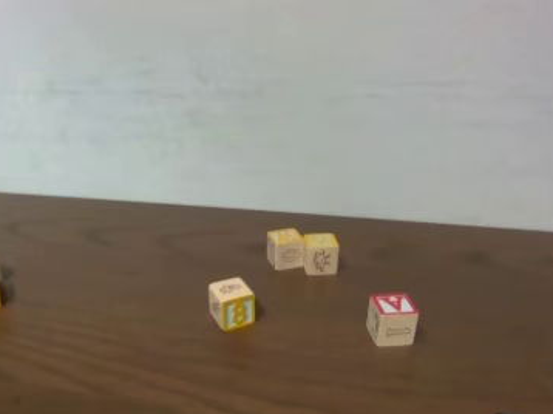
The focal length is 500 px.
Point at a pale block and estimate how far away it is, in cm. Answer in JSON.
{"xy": [286, 246], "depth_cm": 48.2}
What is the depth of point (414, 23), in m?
0.487
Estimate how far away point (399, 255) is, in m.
0.512
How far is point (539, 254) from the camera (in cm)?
50.4
